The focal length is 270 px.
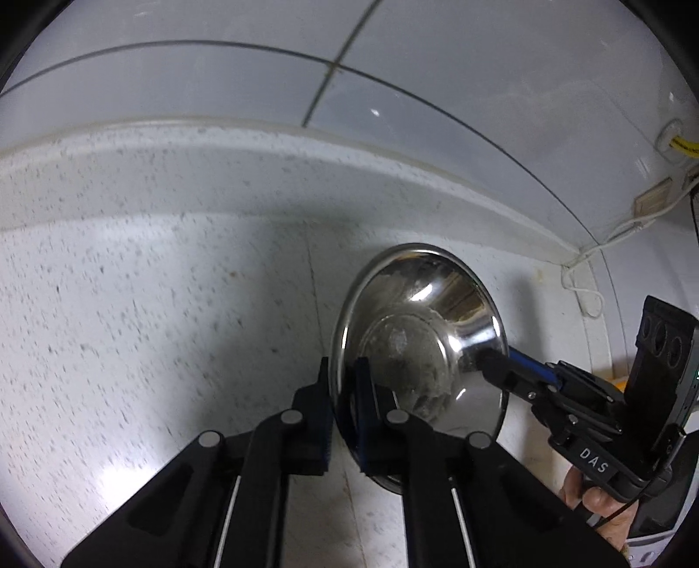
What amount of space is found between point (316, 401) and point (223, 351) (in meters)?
0.052

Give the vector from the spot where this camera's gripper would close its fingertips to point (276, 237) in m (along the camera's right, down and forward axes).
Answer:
(-0.037, -0.064, 0.007)

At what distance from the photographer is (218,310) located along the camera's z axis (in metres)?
0.113

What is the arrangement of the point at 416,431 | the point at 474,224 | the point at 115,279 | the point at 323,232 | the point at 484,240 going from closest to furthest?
1. the point at 416,431
2. the point at 115,279
3. the point at 323,232
4. the point at 474,224
5. the point at 484,240

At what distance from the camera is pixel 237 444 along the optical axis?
6.3 cm

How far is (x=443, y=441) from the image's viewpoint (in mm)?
66

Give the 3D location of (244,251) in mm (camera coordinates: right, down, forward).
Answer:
(-51, -21, 128)

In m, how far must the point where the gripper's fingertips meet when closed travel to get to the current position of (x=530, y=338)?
0.213

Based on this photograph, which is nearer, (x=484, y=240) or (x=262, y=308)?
(x=262, y=308)

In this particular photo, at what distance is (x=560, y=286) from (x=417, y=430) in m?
0.416

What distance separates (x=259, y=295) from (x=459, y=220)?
0.149 m

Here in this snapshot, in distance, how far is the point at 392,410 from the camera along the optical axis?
0.259 feet

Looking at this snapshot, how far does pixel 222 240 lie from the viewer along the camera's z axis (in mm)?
123

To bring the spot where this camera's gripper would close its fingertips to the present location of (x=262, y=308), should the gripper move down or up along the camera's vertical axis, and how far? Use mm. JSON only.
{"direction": "up", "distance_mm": 27}

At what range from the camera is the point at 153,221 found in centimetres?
10.9

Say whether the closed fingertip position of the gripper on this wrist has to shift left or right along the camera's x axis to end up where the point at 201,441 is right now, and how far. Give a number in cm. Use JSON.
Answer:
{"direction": "left", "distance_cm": 3.9}

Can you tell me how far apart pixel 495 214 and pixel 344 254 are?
130mm

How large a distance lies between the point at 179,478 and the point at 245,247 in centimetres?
10.9

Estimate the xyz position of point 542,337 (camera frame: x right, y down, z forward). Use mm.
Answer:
(223, 50, 243)

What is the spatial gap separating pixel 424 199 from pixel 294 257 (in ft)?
0.285

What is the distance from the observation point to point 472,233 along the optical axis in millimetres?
202

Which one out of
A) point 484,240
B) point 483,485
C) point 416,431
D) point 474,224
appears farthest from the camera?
point 484,240

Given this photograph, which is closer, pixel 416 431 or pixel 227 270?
pixel 416 431

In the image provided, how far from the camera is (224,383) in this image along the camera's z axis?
0.340 feet

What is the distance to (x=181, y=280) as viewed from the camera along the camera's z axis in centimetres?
10.9

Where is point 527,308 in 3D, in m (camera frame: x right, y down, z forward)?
(0.191, 0.017, 0.238)
